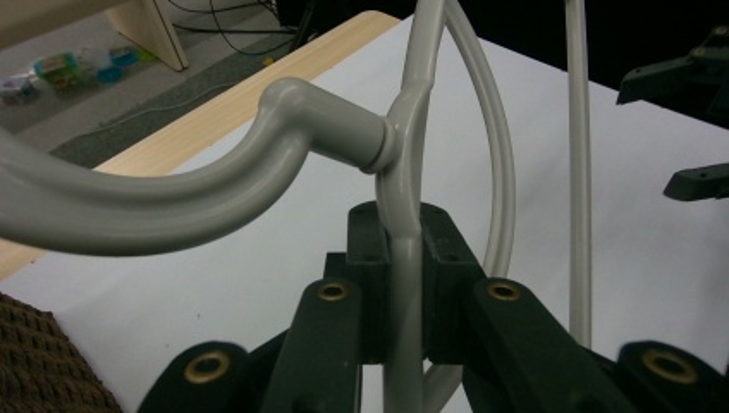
Prompt: Estimate the distance from the camera to the spot at (430, 42). Use m.
Response: 0.107

Prompt: Would the spot at (291, 33) be farther from the viewpoint than the spot at (255, 296)? Write 1 for yes and 0 for no.
Response: 1

Prompt: What's the 3D distance the spot at (518, 209) to the spot at (551, 198) in m?
Response: 0.038

Prompt: Quick one: depth of the spot at (597, 147) in m?
Response: 0.415

